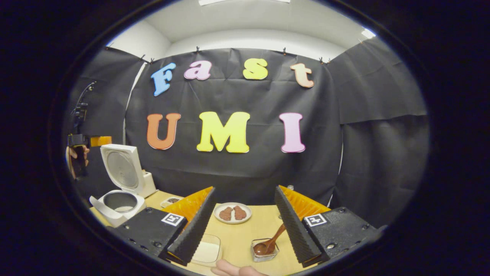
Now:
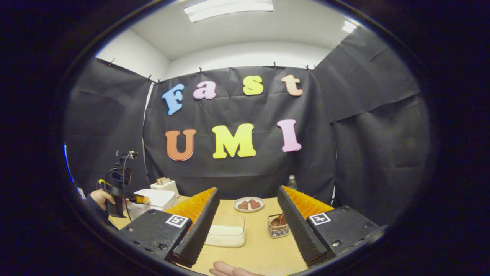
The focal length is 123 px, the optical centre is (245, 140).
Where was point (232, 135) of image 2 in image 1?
[223, 124]
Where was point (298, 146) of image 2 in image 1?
[301, 147]
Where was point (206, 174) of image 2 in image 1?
[188, 169]
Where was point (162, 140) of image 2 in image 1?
[143, 123]
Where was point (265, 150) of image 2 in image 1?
[260, 147]
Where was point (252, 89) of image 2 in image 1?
[254, 72]
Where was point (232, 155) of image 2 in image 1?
[219, 148]
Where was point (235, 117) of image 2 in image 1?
[228, 103]
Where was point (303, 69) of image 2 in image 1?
[316, 61]
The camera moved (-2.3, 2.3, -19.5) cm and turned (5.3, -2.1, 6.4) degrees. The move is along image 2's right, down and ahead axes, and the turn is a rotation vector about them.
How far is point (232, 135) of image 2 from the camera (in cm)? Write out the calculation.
In image 1: (223, 124)
Lens distortion: small
Without the rotation = (223, 124) rotated by (-5.3, 2.1, -6.4) degrees = (227, 138)
Parallax in x = 227 - 232 = -5 px, too small to triangulate
Depth by eye ~ 101.8 cm
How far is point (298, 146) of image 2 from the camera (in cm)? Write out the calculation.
In image 1: (301, 147)
Lens distortion: small
Without the rotation = (301, 147) rotated by (-5.3, 2.1, -6.4) degrees = (308, 152)
Parallax in x = 308 - 298 = 10 px
Pixels from centre = 308 - 245 = 63 px
Depth = (focal length * move right - pixels from centre * move ahead) / parallax = (123 * (-2.3) - 63 * (-19.5)) / 10 = (-282.9 - (-1228.5)) / 10 = 945.6 / 10 = 94.6 cm
